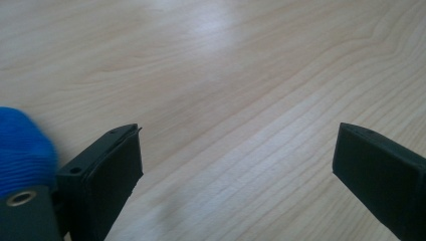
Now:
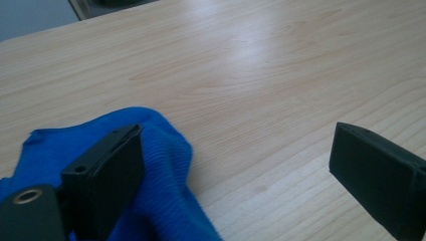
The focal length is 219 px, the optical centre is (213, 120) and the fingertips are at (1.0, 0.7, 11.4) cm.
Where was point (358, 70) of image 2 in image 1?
[289, 35]
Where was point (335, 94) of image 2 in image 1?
[261, 67]
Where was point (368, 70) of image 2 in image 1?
[300, 35]
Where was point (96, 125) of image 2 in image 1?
out of view
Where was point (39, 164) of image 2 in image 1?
out of view
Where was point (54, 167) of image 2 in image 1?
out of view
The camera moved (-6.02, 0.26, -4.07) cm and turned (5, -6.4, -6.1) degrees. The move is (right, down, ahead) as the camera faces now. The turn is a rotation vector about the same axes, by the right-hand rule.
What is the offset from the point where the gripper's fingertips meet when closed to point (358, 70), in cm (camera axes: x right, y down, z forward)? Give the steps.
In image 1: (289, 35)
Lens distortion: small
Corrected for the turn = (289, 35) rotated by (-5, 6.4, 6.1) degrees = (323, 63)
Parallax in x = 323 - 358 = -35 px
Pixels from centre = 323 - 213 = 110 px
Depth = (focal length * move right - pixels from centre * move ahead) / parallax = (219 * (-6.02) - 110 * (-4.07)) / (-35) = (-1318.38 - (-447.7)) / (-35) = -870.68 / (-35) = 24.9 cm
Right of the camera ≈ 16.7 cm
Down from the camera ≈ -5.7 cm
Offset = (right, down, depth) - fingertips = (16.7, -5.7, 24.9) - (1.0, 0.7, 11.4) = (15.7, -6.4, 13.5) cm
Would the fingertips close on that exact spot? no
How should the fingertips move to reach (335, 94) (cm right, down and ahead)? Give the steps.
In image 1: (261, 67)
Lens distortion: small
Corrected for the turn = (261, 67) rotated by (-5, 6.4, 6.1) degrees = (291, 92)
Parallax in x = 291 - 335 = -44 px
Pixels from centre = 291 - 213 = 78 px
Depth = (focal length * move right - pixels from centre * move ahead) / parallax = (219 * (-6.02) - 78 * (-4.07)) / (-44) = (-1318.38 - (-317.46)) / (-44) = -1000.92 / (-44) = 22.7 cm
Right of the camera = (x - centre x) * depth / focal length = (335 - 213) * 22.7 / 219 = 12.6 cm
Down from the camera = (y - centre y) * depth / focal length = (94 - 120) * 22.7 / 219 = -2.7 cm
Offset = (right, down, depth) - fingertips = (12.6, -2.7, 22.7) - (1.0, 0.7, 11.4) = (11.6, -3.4, 11.3) cm
Would the fingertips close on that exact spot? no
